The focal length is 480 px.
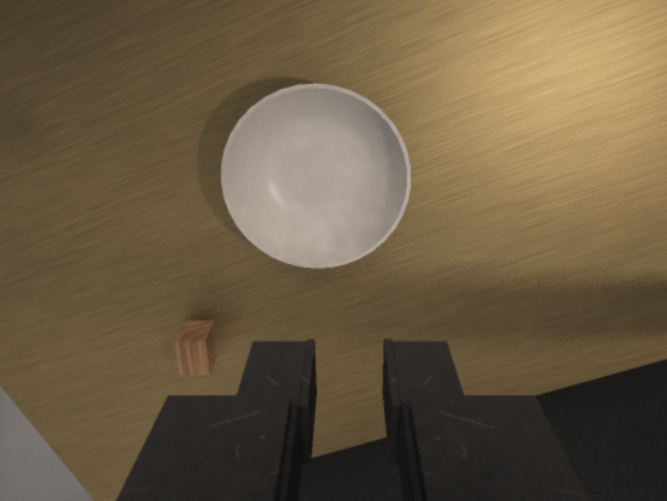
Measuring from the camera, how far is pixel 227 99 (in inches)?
15.57

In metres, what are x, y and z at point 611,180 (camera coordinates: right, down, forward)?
(0.243, -0.061, 0.422)

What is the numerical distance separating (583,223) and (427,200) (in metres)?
0.145

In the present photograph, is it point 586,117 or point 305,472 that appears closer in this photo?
point 586,117

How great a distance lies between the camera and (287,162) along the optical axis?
41.3cm

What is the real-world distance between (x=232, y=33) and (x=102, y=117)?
13.0cm

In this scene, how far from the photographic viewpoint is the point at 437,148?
1.349 feet

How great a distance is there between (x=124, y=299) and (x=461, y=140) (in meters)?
0.348

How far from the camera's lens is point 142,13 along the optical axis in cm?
37.0

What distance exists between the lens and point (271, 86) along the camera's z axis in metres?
0.391

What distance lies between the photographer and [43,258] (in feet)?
1.496

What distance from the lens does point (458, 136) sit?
407 mm

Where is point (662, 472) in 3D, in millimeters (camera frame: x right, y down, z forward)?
(485, 327, 717)

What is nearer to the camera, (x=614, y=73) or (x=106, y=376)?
(x=614, y=73)

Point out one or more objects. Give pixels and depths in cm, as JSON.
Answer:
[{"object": "block", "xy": [196, 348], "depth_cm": 45.5}, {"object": "bowl", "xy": [316, 175], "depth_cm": 41.7}]

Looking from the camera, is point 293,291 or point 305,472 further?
point 305,472

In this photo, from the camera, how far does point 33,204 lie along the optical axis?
0.434 m

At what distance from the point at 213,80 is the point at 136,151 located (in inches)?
3.60
